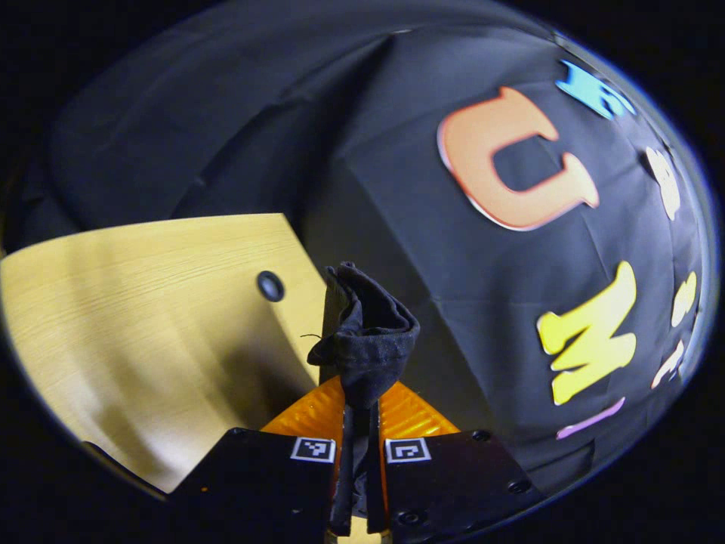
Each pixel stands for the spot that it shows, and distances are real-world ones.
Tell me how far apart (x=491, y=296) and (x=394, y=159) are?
324mm

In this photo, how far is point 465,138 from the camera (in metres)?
0.34

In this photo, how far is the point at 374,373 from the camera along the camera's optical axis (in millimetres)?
101

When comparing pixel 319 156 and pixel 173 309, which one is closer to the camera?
pixel 173 309

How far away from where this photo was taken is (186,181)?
0.42 m

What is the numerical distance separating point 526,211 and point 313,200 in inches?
15.64

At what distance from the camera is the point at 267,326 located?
29.8 cm

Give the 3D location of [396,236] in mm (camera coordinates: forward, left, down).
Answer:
(402, -57, -69)

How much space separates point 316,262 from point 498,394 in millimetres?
524

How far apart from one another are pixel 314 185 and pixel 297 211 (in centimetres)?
7.2

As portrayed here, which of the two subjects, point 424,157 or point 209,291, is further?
point 424,157

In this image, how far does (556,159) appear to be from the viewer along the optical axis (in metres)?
0.30

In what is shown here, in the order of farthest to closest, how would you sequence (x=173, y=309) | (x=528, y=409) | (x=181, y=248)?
1. (x=528, y=409)
2. (x=181, y=248)
3. (x=173, y=309)

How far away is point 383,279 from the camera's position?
0.43 meters

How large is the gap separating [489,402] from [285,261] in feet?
1.86

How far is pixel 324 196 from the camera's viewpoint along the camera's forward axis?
429 millimetres

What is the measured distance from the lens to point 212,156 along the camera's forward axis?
403mm

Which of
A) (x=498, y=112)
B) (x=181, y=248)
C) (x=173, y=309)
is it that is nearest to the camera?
(x=173, y=309)

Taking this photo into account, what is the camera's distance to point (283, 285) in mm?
368

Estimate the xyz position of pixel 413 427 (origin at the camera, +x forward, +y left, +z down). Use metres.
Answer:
(0.076, -0.020, 0.070)

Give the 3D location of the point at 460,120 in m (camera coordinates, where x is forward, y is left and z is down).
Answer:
(0.335, -0.177, -0.318)

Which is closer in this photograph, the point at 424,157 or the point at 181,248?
the point at 181,248

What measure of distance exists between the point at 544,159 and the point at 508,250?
0.22 meters
